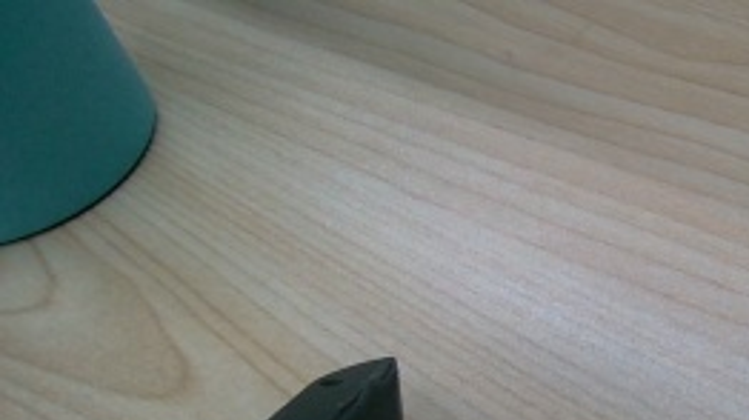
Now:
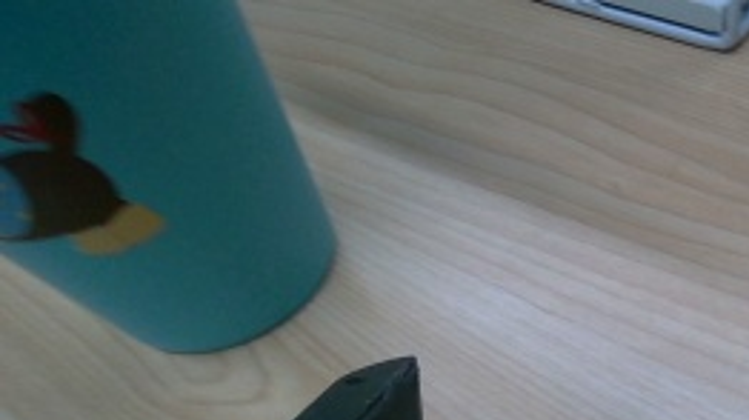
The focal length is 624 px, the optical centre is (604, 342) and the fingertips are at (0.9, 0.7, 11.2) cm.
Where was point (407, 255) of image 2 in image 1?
[247, 133]
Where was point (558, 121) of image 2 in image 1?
out of view
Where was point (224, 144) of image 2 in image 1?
out of view
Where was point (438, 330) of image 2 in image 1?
[281, 220]
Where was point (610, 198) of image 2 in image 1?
[501, 68]
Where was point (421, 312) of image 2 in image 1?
[260, 200]
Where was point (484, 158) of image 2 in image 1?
[350, 22]
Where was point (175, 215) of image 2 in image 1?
out of view
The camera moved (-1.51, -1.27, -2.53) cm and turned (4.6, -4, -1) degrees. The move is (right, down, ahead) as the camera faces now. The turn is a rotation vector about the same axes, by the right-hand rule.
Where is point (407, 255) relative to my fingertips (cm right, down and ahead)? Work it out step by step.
In image 1: (247, 133)
Lens distortion: small
Without the rotation = (247, 133) rotated by (-4.6, 4, 1) degrees = (313, 188)
Shift in x = 313 − 407 = -94 px
Pixels from centre = 313 − 604 = -291 px
Depth = (focal length × move right − pixels from centre × move ahead) / shift = (624 × (-1.51) − (-291) × (-2.53)) / (-94) = (-942.24 − 736.23) / (-94) = -1678.47 / (-94) = 17.9 cm
Right of the camera = (x − centre x) × depth / focal length = (407 − 604) × 17.9 / 624 = -5.7 cm
Down from the camera = (y − centre y) × depth / focal length = (255 − 342) × 17.9 / 624 = -2.5 cm
Offset = (right, down, depth) − fingertips = (-5.7, -2.5, 17.9) − (0.9, 0.7, 11.2) = (-6.6, -3.2, 6.7) cm
Between the fingers? no
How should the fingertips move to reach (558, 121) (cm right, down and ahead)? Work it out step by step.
In image 1: out of view, so can't triangulate
Depth ≈ 20.4 cm
Right of the camera = (x − centre x) × depth / focal length = (558 − 604) × 20.4 / 624 = -1.5 cm
Down from the camera = (y − centre y) × depth / focal length = (121 − 342) × 20.4 / 624 = -7.2 cm
Offset = (right, down, depth) − fingertips = (-1.5, -7.2, 20.4) − (0.9, 0.7, 11.2) = (-2.4, -7.9, 9.2) cm
Between the fingers? no
